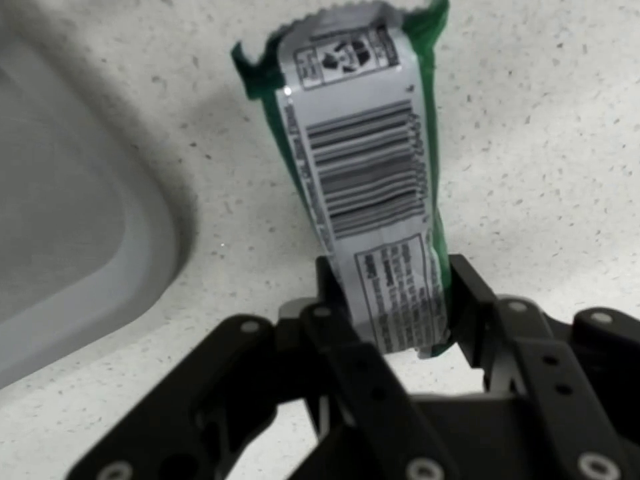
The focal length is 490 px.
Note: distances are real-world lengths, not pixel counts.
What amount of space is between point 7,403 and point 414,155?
0.801 feet

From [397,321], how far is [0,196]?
144mm

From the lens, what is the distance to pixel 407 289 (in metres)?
0.144

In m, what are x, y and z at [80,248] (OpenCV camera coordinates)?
(-0.094, 0.003, 0.187)

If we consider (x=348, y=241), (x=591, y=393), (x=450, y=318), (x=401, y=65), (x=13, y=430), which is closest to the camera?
(x=591, y=393)

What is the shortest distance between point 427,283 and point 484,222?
7.9cm

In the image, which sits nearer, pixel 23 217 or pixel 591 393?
pixel 591 393

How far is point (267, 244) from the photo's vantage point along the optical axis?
0.661ft

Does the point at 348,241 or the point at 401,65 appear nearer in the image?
the point at 401,65

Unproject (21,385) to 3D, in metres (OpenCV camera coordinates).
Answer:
(-0.148, 0.072, 0.237)

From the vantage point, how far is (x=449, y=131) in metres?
0.179

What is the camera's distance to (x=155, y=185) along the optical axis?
15.6 centimetres

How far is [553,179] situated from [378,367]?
142 mm

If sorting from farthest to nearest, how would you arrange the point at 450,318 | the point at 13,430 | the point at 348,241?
1. the point at 13,430
2. the point at 450,318
3. the point at 348,241

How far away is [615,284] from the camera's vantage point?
9.74 inches

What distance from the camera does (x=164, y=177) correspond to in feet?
0.575

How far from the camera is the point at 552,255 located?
0.748 feet

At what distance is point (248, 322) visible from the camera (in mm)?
122

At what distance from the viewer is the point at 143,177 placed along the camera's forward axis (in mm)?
153

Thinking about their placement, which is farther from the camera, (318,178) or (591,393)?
(318,178)

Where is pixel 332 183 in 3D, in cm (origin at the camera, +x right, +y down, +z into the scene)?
(0.3, -1.4, 12.1)

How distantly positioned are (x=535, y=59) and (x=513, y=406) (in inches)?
4.86

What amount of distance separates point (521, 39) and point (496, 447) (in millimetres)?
133
